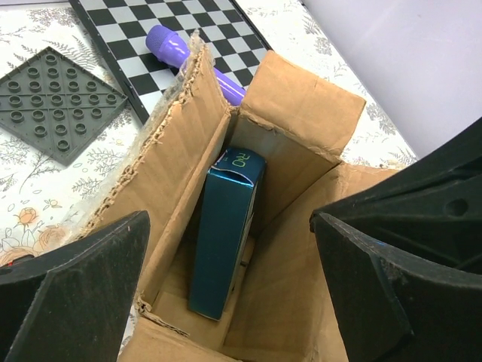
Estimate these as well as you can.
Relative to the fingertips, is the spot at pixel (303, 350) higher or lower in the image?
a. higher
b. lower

b

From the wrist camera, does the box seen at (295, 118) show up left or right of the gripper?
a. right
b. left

a

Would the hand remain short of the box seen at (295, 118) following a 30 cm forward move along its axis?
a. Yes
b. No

b

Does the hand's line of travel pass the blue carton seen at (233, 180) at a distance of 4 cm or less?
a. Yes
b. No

b

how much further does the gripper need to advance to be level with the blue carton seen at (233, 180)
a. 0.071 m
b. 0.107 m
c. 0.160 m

a

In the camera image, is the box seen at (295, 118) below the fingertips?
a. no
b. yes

a

